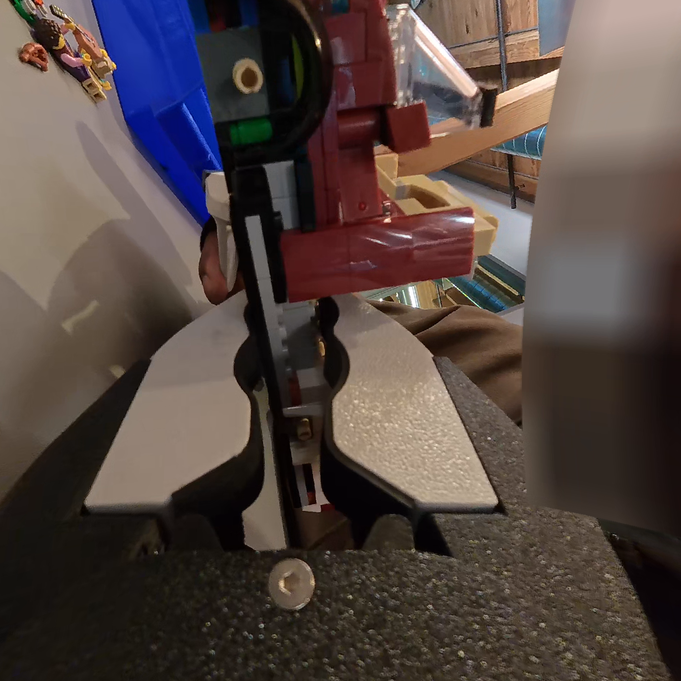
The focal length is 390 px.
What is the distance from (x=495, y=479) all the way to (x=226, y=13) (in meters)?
0.101

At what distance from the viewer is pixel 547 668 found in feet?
0.157

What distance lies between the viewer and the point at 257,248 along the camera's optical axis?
0.089 m

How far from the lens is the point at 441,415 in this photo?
0.273 feet

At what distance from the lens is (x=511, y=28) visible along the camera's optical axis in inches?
134.45

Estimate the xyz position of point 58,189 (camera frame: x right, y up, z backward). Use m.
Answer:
(-0.131, 0.071, -0.159)

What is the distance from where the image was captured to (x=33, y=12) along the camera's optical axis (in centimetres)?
18.2

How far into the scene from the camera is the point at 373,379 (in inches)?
3.55

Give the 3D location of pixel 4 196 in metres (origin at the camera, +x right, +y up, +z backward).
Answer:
(-0.123, 0.053, -0.123)

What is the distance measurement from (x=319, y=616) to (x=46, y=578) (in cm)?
3.8

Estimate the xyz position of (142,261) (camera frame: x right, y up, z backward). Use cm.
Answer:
(-12.5, 5.0, -22.4)

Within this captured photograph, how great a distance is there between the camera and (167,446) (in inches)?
2.75

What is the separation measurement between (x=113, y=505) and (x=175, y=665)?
0.088 feet

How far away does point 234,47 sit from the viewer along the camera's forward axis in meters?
0.072

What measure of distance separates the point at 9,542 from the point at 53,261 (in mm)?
125

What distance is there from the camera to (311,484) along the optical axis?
4.86 inches
